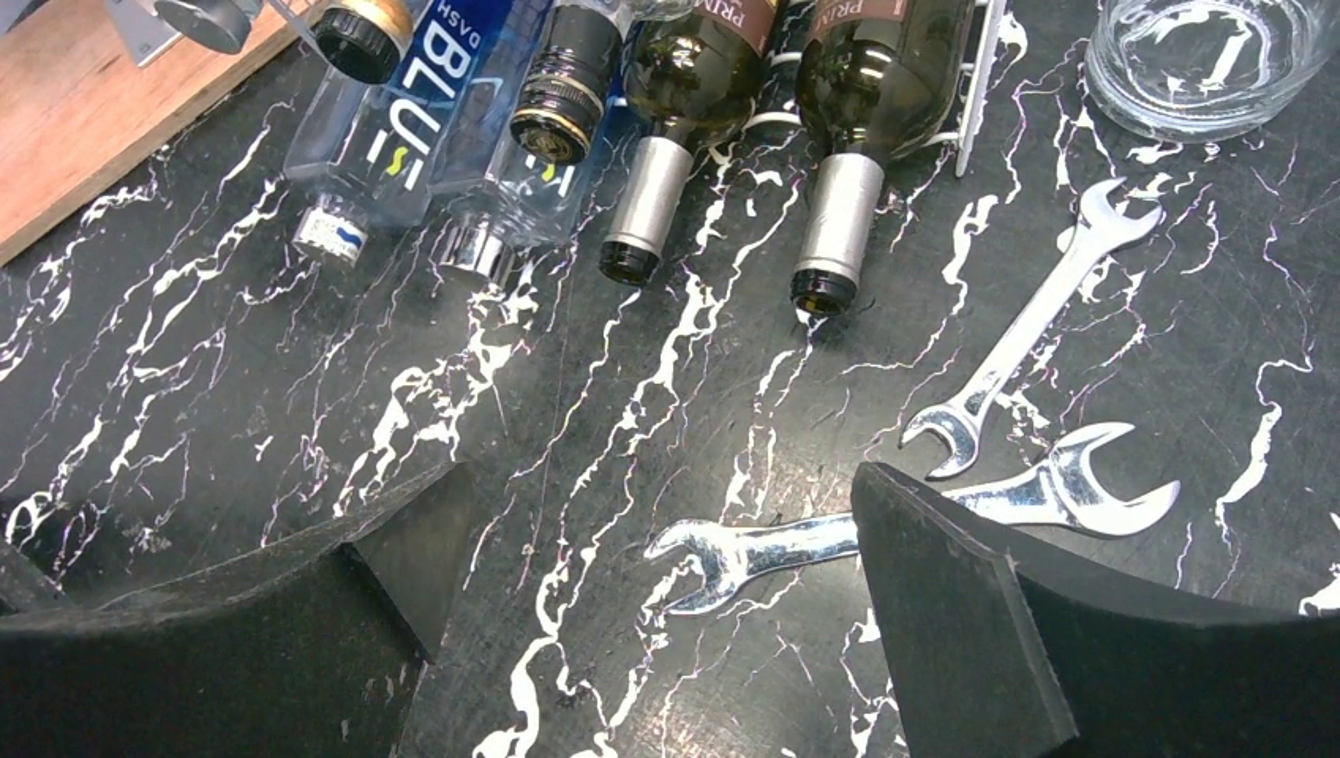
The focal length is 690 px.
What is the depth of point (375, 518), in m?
0.105
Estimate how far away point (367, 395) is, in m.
0.394
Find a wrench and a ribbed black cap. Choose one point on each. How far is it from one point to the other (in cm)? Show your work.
Wrench: pixel (1105, 229), depth ≈ 32.3 cm
Ribbed black cap: pixel (569, 78), depth ≈ 23.7 cm
Offset across the image ≈ 24.4 cm
Depth offset = 32.3 - 23.7 = 8.6 cm
Distance = sqrt(offset across the image^2 + depth offset^2) = sqrt(24.4^2 + 8.6^2) = 25.9 cm
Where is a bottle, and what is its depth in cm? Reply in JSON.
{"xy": [877, 79], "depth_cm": 30.4}
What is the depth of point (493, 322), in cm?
38.9
